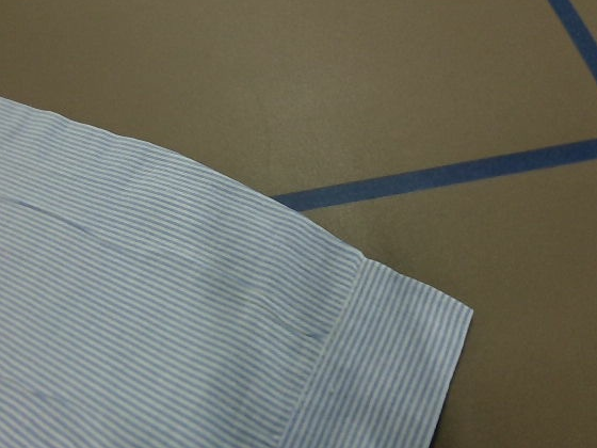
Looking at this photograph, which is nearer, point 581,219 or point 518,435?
point 518,435

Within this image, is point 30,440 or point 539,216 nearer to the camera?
point 30,440

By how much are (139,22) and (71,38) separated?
4.1 centimetres

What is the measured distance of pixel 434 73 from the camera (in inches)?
9.43

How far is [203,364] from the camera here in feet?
0.600

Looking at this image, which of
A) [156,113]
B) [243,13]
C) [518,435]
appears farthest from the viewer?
[243,13]

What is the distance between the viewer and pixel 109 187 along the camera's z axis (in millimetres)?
230

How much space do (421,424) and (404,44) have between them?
0.591 feet

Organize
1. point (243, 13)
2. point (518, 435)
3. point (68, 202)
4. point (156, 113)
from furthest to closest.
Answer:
point (243, 13), point (156, 113), point (68, 202), point (518, 435)

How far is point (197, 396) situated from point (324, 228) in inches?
3.21

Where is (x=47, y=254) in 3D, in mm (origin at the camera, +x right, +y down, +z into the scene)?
(-111, 13, 216)

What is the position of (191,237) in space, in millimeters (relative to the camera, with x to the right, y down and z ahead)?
(-46, 6, 211)

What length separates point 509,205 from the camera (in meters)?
0.201

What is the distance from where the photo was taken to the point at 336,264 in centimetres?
19.8

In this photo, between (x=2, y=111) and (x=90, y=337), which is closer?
(x=90, y=337)

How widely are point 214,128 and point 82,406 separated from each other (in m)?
0.134

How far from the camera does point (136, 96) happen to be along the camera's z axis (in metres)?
0.257

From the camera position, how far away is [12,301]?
20.7 centimetres

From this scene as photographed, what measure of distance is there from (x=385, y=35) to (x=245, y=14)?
8.0 cm

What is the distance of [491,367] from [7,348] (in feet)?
0.610

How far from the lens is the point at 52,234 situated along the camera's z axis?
221 millimetres

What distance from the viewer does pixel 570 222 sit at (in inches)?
7.65

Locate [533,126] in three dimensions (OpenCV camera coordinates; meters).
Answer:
(0.103, -0.043, 0.218)
